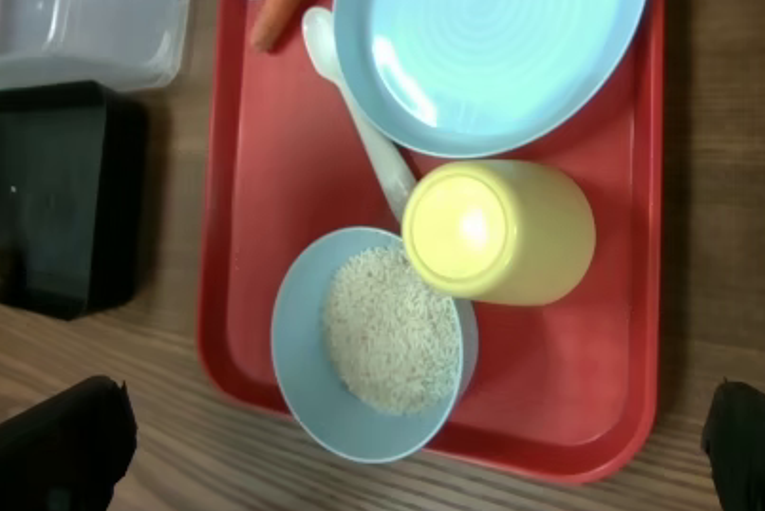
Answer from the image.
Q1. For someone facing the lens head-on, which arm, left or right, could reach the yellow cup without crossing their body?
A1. left

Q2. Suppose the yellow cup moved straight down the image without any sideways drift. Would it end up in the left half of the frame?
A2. no

